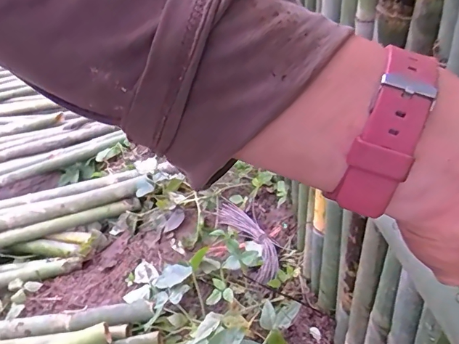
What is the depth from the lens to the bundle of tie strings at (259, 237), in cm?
116.6
